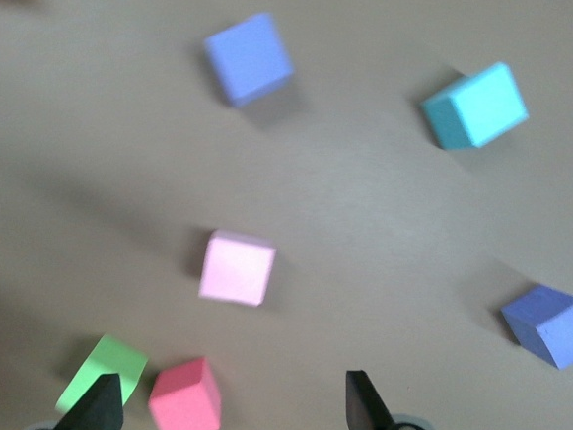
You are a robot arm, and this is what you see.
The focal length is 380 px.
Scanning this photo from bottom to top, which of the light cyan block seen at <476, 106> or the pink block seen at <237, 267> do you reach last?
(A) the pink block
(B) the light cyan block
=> (B) the light cyan block
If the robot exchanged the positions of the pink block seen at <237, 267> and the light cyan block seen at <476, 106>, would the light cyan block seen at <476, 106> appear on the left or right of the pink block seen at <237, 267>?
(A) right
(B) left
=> (B) left
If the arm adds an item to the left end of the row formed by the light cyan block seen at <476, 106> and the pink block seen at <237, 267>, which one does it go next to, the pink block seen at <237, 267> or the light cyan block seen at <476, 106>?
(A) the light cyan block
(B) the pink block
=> (B) the pink block
